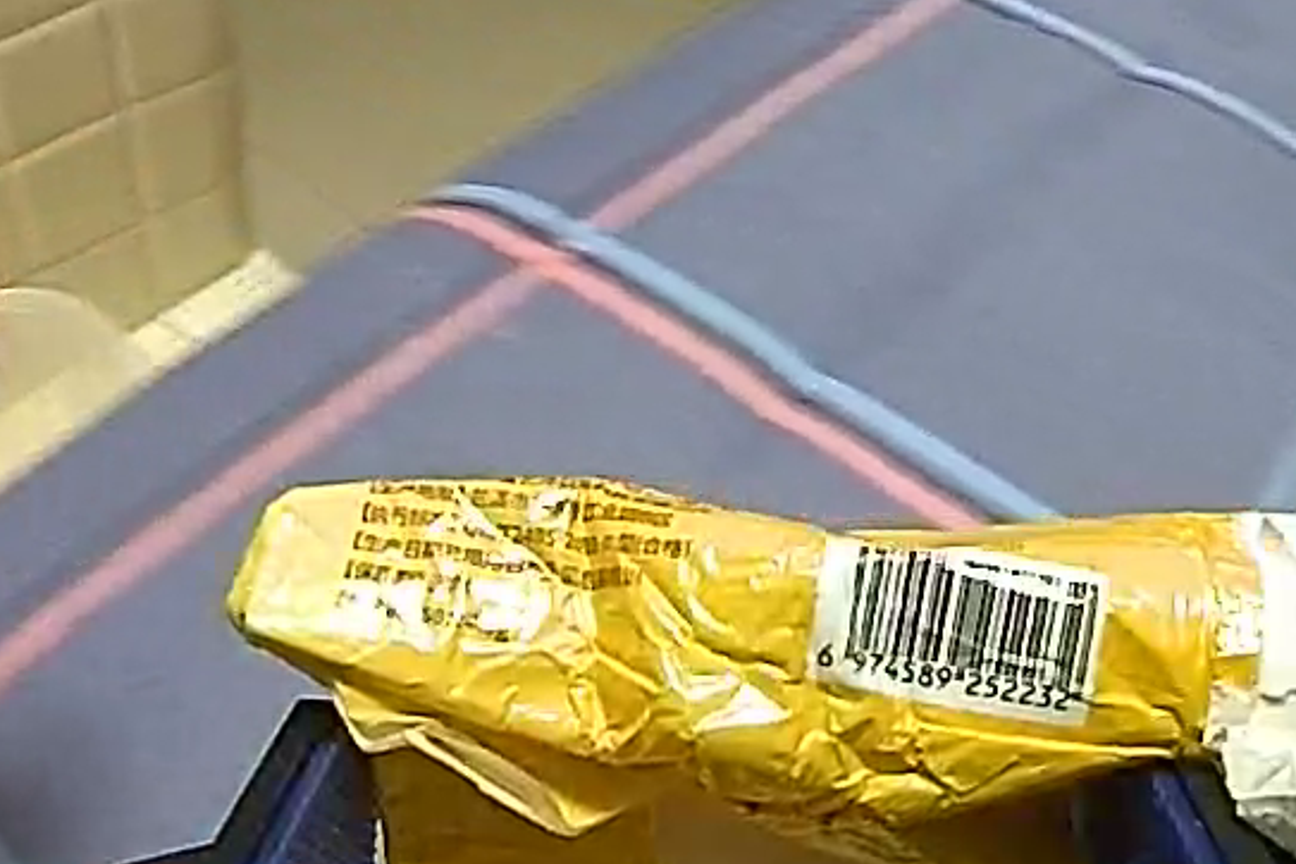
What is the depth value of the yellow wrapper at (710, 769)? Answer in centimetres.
10.1cm
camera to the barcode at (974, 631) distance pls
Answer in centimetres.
10.1cm
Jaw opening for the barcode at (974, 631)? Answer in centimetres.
1.1cm
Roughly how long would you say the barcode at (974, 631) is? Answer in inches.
0.8in
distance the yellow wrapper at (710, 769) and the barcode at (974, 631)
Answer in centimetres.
2.1cm
